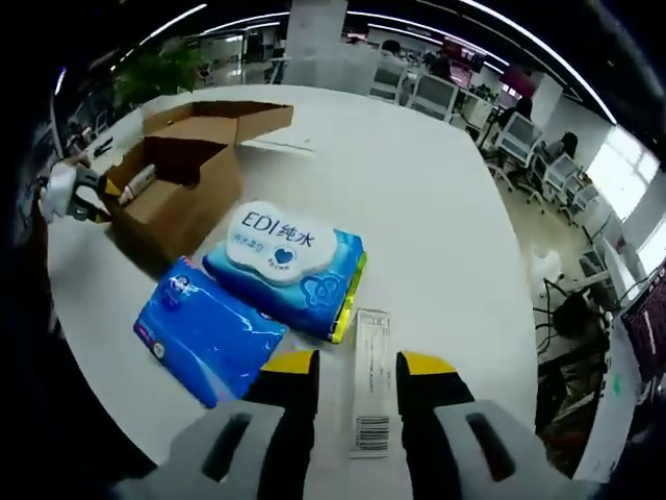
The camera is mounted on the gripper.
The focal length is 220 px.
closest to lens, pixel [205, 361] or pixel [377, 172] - Pixel [205, 361]
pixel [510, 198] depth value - 220.2 centimetres
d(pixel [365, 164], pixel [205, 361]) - 40.7 centimetres
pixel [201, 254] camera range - 23.7 centimetres
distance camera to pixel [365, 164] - 40.4 centimetres
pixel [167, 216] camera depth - 17.0 centimetres
